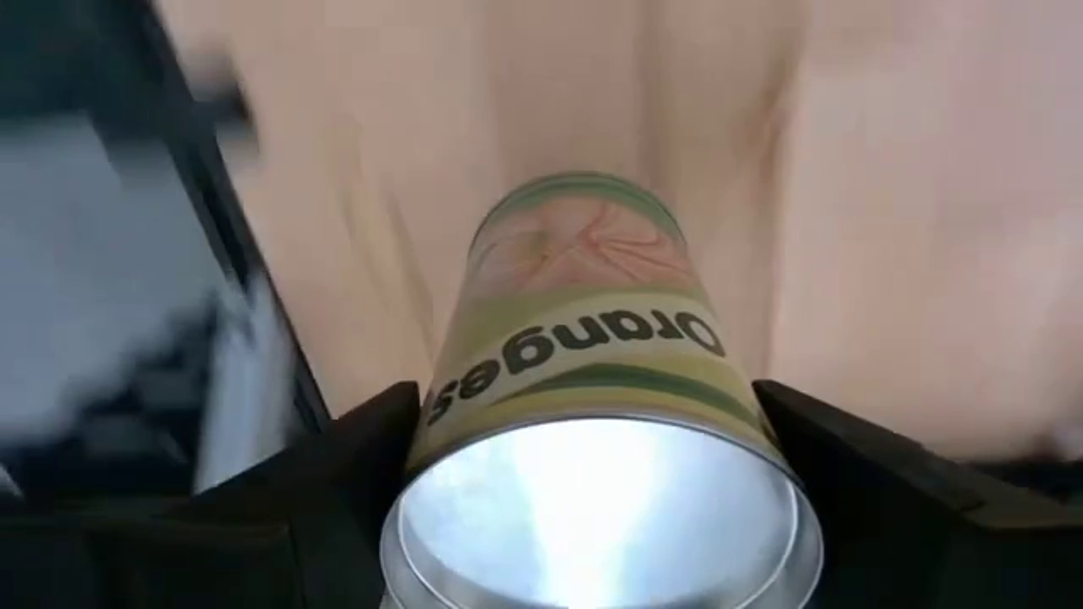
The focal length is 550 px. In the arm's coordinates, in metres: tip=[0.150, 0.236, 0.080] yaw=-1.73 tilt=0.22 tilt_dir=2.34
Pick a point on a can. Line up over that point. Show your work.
Can: pixel (603, 493)
Going straight down, the gripper lands at: (590, 402)
Error right in the image ≈ 0.004 m
Error up in the image ≈ -0.010 m
Image right, in the arm's axes = (cos(yaw), sin(yaw)) = (cos(-1.73), sin(-1.73)) = (-0.159, -0.987)
Image up, in the arm's axes = (-sin(yaw), cos(yaw)) = (0.987, -0.159)
Move = error right × image right + error up × image up = 0.004 × (-0.159, -0.987) + (-0.010) × (0.987, -0.159) = (-0.011, -0.002) m
New position = tip + move = (0.150, 0.236) + (-0.011, -0.002) = (0.139, 0.234) m
Distance to move = √((-0.011)² + (-0.002)²) = 0.011 m
Lined up to begin with (within 0.02 m)? 0.011 < 0.02, so yes
